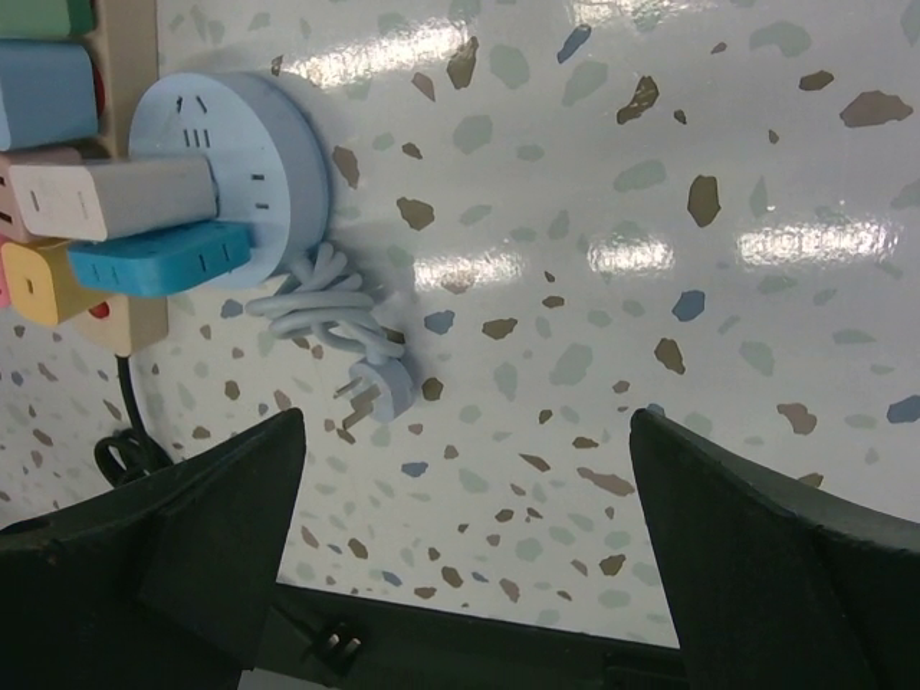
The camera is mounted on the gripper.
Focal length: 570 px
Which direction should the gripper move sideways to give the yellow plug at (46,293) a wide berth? right
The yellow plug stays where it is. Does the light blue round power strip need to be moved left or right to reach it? left
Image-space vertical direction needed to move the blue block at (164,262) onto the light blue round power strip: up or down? up
